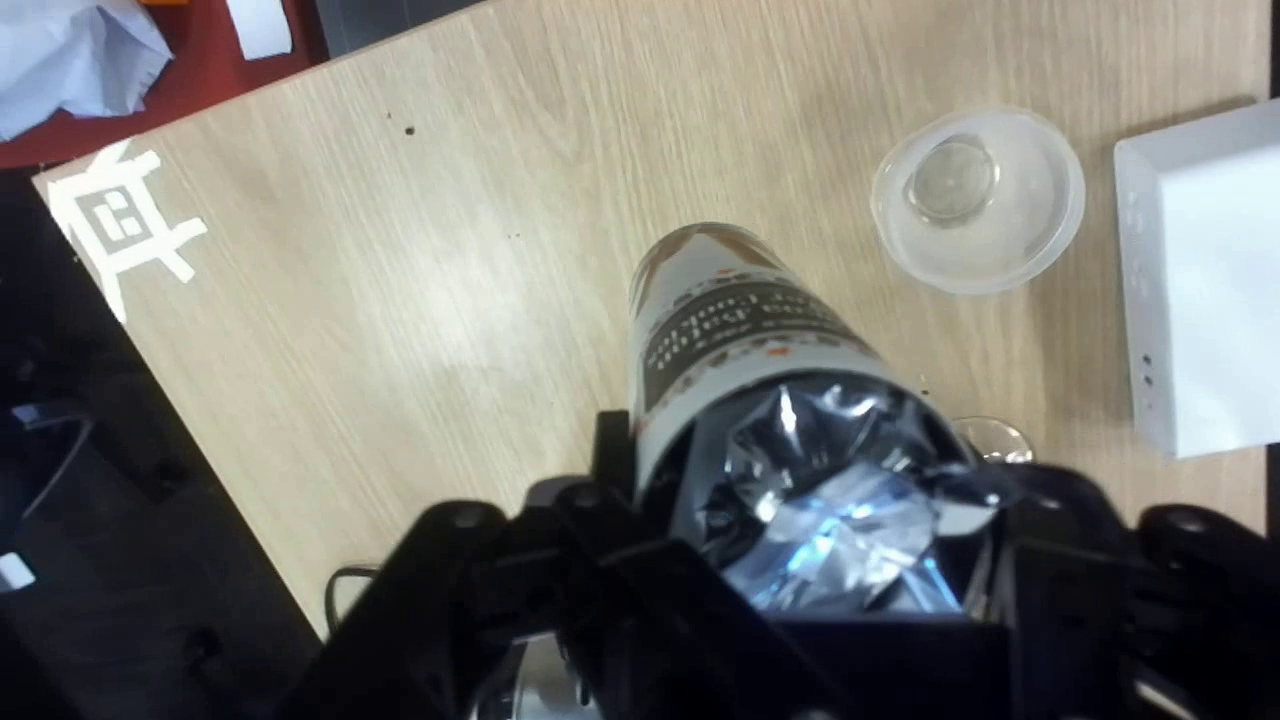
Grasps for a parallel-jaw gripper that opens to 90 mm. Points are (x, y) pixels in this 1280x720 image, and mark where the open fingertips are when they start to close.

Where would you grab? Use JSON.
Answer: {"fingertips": [[980, 176], [1050, 99]]}

